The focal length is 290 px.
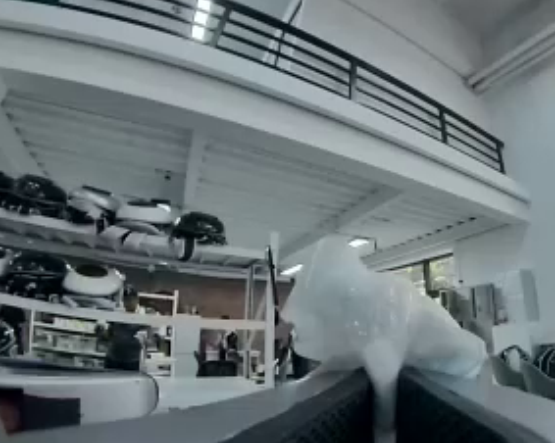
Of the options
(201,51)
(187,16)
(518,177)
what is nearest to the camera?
(201,51)

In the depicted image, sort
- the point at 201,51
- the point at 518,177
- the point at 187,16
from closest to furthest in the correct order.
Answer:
the point at 201,51
the point at 187,16
the point at 518,177

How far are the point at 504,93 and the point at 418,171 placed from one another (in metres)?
3.014

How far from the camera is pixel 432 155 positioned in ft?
8.363

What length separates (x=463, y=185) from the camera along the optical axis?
2715 mm

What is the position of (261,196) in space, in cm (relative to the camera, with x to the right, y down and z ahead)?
(-20.3, -30.8, 390.6)

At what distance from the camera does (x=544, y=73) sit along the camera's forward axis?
3.000 meters

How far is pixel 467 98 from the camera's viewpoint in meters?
3.808

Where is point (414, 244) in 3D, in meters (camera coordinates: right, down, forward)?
(2.496, 0.422, 5.093)

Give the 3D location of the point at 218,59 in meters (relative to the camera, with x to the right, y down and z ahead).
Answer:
(-0.454, -1.089, 2.013)

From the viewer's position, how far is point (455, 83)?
3.789 m

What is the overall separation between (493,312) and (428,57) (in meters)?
3.797

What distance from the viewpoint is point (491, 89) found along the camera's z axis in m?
3.897

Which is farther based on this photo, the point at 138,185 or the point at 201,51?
the point at 138,185

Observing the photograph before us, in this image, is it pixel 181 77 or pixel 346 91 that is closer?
pixel 181 77

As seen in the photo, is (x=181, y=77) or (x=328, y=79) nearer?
(x=181, y=77)

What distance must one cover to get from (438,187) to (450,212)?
1503 mm

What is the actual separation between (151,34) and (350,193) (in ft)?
8.352

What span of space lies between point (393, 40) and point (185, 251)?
12.240 feet

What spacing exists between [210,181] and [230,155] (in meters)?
0.644

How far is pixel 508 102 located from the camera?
140.01 inches

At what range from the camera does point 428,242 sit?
4755 millimetres

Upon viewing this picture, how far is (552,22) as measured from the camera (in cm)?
259.8
